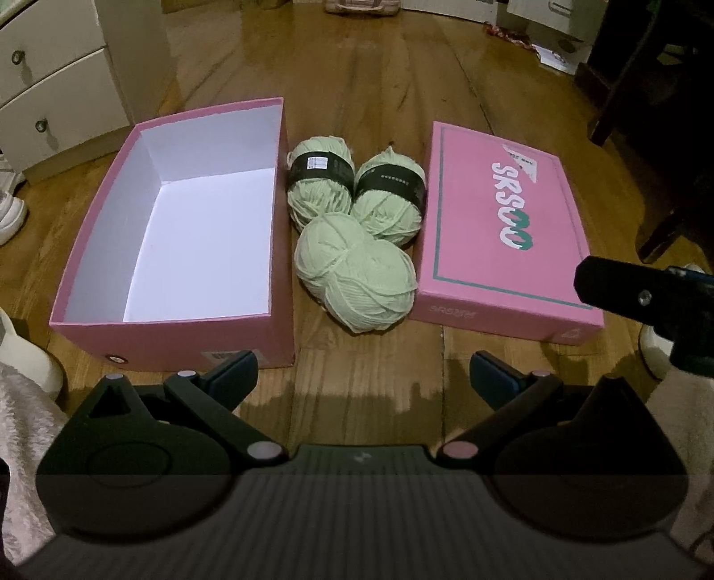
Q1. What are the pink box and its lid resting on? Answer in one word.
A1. Floor

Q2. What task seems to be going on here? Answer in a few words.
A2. Packing yarn into a box

Q3. From the camera, how far is the open pink box at (89, 263)? (in inches)
A3. 10.0 inches

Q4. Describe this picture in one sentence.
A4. A black gripper faces a wooden floor where pale green balls of yarn sit between an open, empty pink box and a pink lid with lettering on it.

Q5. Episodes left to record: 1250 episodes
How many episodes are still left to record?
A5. There are 1250 episodes left to record.

